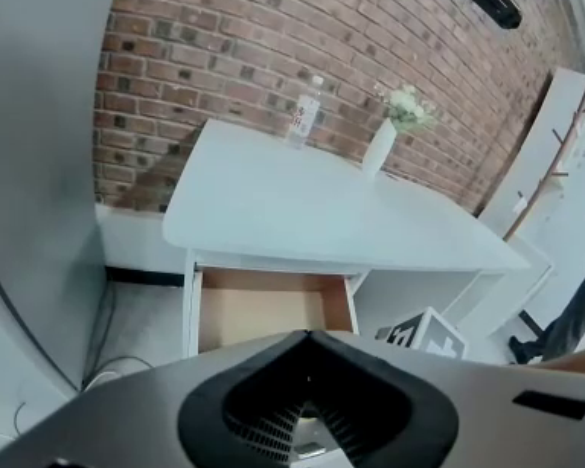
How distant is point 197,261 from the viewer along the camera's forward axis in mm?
313

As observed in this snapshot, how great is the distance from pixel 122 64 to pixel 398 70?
0.93 m

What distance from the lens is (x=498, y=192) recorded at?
1226 mm

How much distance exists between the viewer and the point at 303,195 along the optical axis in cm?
41.2

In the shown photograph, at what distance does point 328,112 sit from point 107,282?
1142 millimetres

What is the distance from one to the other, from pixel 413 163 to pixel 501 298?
816 mm

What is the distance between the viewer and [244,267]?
1.124 ft

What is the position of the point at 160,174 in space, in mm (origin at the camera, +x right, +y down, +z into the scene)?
(-457, -201, 723)

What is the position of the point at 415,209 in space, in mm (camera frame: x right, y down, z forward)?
(369, -71, 639)

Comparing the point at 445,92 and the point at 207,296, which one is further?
the point at 445,92

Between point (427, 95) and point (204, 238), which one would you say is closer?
point (204, 238)

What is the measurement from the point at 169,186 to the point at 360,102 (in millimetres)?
756

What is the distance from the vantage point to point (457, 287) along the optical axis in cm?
65.1

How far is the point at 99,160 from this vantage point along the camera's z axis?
2.050 feet

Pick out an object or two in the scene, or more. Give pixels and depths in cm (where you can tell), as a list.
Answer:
- white table (319, 212): 37.7 cm
- clear bottle (306, 115)

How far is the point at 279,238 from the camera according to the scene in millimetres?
277

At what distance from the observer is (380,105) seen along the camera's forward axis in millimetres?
777

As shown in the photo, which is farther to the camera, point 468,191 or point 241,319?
point 468,191
